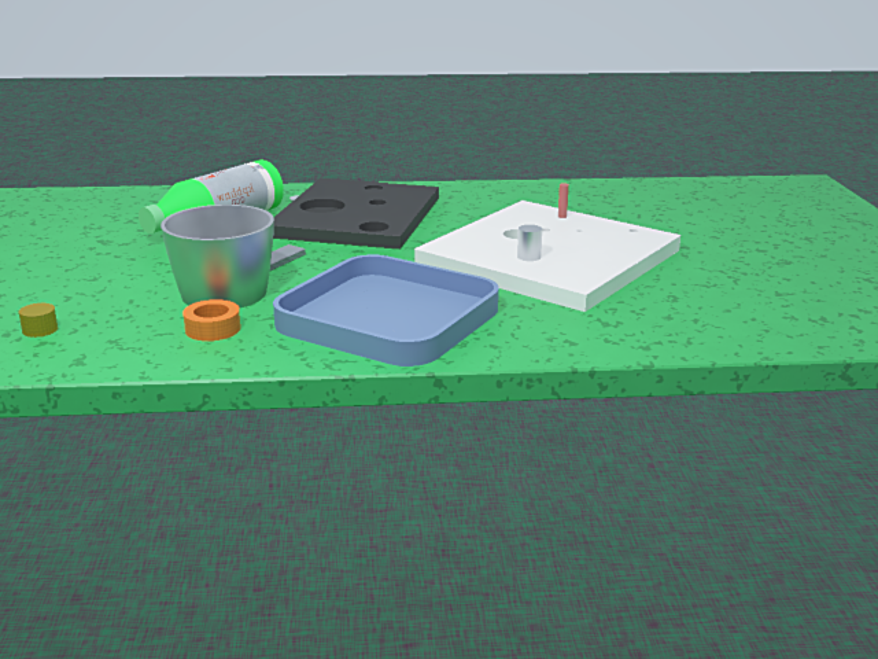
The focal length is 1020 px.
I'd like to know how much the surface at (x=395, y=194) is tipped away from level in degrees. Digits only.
0
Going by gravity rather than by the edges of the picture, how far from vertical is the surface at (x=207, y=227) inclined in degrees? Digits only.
7
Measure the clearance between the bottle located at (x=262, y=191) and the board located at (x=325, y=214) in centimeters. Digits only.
1.3
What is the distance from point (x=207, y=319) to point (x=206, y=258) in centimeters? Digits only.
6.5
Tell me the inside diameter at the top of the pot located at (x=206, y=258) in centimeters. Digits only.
10.0
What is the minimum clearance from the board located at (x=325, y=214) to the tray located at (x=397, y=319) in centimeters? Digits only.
8.2
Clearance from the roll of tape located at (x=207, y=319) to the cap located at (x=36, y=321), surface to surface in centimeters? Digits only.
11.7
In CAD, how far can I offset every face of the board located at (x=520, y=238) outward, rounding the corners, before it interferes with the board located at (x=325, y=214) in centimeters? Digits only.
4.2
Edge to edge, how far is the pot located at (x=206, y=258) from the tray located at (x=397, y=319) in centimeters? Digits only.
3.8
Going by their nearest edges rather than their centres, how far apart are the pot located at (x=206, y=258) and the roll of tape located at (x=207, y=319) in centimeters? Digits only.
1.4
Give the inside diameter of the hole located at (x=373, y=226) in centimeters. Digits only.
3.5
